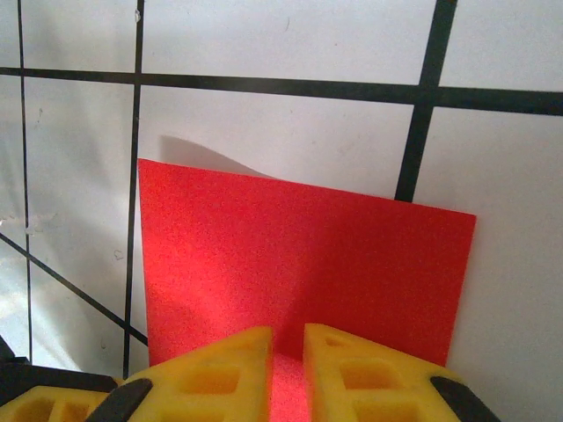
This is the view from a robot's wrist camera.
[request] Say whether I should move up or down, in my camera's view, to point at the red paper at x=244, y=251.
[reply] up
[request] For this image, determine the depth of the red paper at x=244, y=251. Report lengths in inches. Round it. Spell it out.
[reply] four inches
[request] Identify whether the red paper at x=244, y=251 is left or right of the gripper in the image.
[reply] left
